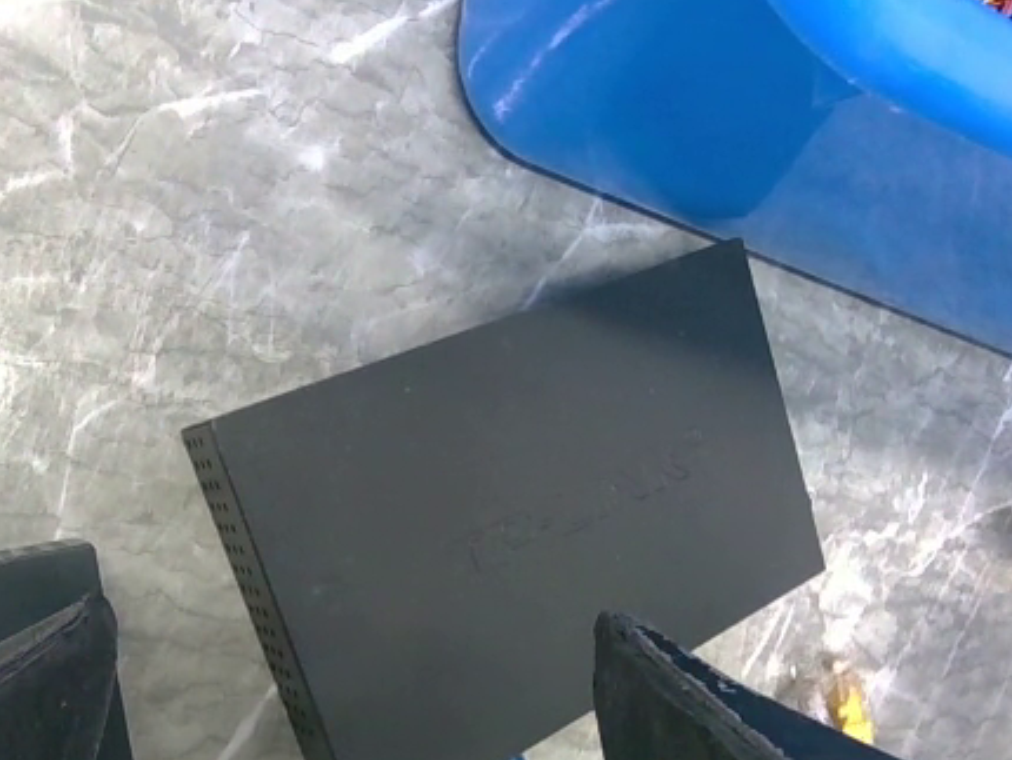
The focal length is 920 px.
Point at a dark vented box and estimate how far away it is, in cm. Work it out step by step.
Position in the image: (434, 511)
Edge pixels: (460, 335), (587, 696)
Size in pixels = √((587 - 460)² + (696 - 335)²) = 383 px
Actual size ≈ 9.4 cm
Distance from the camera = focal length · actual size / size in pixels = 920 · 9.4 / 383 = 22.6 cm
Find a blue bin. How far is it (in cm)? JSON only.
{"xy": [810, 102], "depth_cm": 16.8}
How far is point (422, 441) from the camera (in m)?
0.21
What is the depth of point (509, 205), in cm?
24.7
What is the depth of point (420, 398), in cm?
20.7
